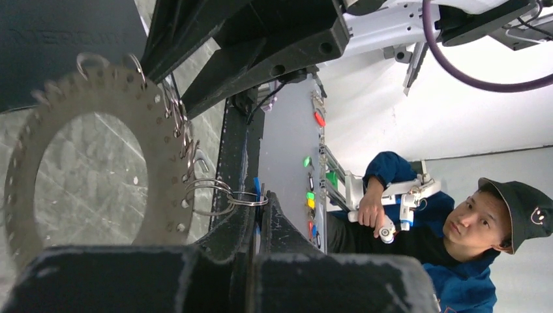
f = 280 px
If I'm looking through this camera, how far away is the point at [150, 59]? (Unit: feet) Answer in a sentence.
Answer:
The point at [150, 59] sits about 0.5 ft away.
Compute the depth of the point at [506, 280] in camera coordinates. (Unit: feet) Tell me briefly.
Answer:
About 6.6 ft from the camera.
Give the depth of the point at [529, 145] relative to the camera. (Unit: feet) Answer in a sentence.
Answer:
The camera is 7.0 ft from the point at [529, 145].
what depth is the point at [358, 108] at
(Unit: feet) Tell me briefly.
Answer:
5.5 ft.
